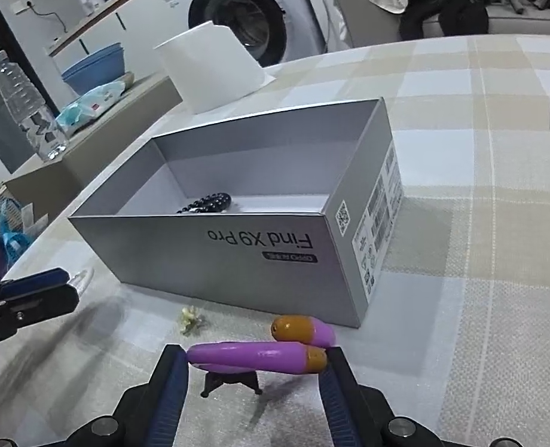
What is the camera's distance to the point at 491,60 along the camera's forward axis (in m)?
0.34

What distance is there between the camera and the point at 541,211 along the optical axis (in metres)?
0.17

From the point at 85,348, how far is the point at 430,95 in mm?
352

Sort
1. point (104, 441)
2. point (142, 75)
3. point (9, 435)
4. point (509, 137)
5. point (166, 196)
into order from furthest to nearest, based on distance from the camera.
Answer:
point (142, 75) > point (166, 196) > point (509, 137) > point (9, 435) > point (104, 441)

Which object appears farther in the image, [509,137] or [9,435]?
[509,137]

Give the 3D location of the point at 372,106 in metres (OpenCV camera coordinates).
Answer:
(0.051, -0.062, 0.184)

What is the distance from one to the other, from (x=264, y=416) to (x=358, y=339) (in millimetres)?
52

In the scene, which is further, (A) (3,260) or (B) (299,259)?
(A) (3,260)

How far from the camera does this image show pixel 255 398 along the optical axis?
0.14 meters

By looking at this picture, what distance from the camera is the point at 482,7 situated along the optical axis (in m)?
0.87

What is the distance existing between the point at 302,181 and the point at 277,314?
0.10 m

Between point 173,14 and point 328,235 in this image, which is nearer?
point 328,235

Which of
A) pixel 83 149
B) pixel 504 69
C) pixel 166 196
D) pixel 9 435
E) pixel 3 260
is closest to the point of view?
pixel 9 435

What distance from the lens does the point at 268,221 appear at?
132 millimetres

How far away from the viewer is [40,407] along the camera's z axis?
0.18 meters

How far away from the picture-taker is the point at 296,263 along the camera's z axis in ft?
0.47

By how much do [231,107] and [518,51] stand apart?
0.39 meters

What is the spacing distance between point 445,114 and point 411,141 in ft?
0.17

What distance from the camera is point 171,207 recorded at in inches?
11.46

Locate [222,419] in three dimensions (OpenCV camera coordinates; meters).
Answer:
(-0.022, 0.084, 0.141)

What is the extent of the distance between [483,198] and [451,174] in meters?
0.03

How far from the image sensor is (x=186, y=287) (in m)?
0.20

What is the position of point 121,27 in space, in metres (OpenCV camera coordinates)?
(-0.805, -1.084, 1.666)
